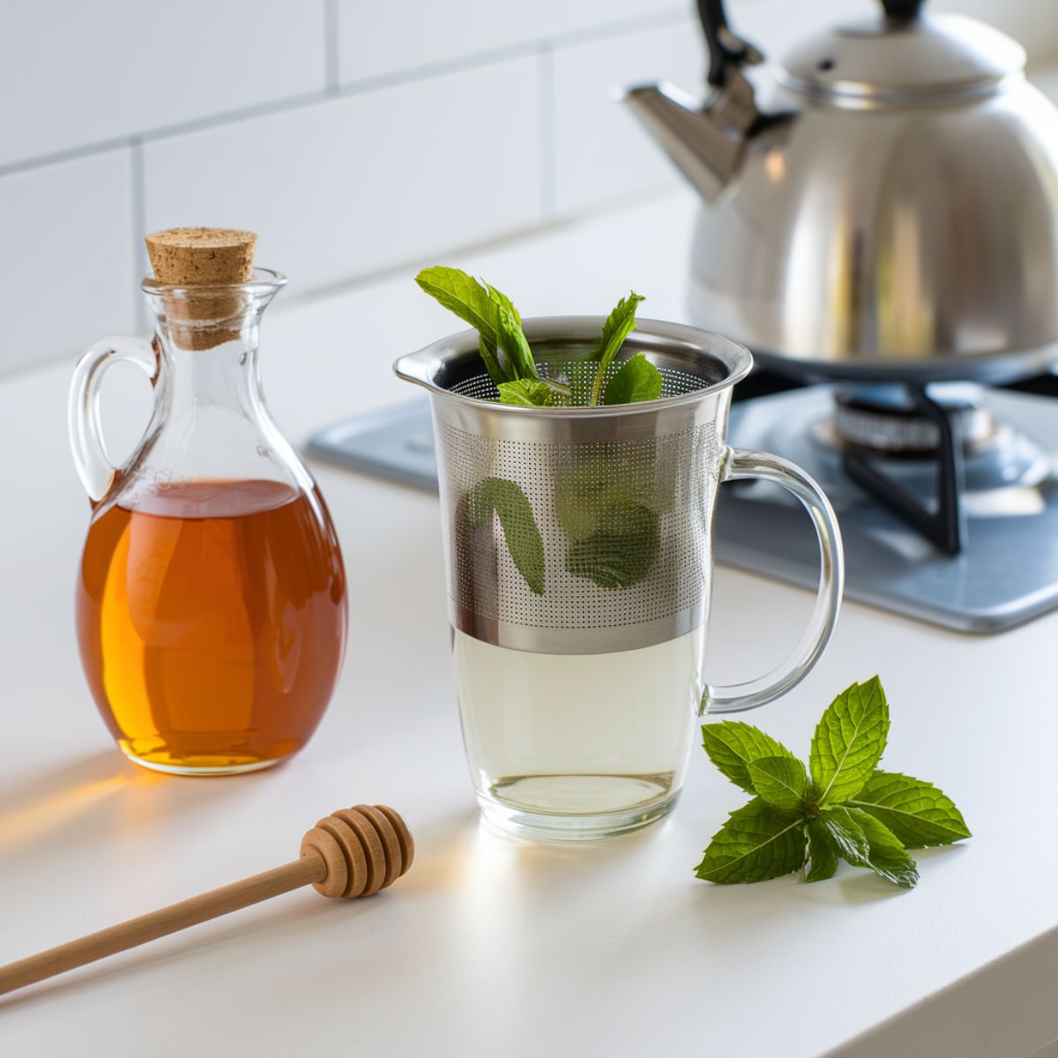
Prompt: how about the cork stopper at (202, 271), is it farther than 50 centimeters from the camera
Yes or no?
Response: Yes.

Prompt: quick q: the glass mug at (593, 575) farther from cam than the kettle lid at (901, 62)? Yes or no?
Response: No.

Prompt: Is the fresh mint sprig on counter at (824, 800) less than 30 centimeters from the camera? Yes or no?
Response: No.

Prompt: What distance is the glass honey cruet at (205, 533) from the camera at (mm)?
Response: 771

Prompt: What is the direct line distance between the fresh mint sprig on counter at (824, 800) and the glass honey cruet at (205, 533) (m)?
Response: 0.192

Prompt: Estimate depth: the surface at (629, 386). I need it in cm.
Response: 73.4

